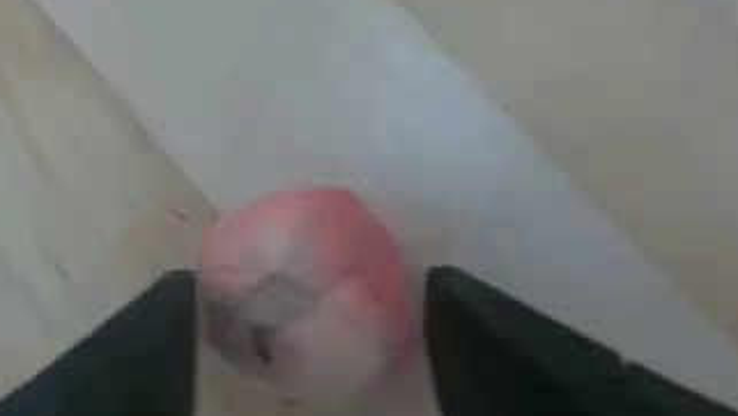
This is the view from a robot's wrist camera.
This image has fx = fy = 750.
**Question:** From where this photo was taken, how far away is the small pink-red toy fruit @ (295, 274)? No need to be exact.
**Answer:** Around 4 in

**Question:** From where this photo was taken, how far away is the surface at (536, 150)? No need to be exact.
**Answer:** Around 5 in

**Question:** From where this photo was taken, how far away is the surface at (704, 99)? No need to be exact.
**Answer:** Around 5 in

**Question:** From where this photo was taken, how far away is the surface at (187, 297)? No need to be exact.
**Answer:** Around 4 in

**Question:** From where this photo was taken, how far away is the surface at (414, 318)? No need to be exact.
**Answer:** Around 5 in

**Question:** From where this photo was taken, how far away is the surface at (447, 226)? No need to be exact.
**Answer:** Around 5 in

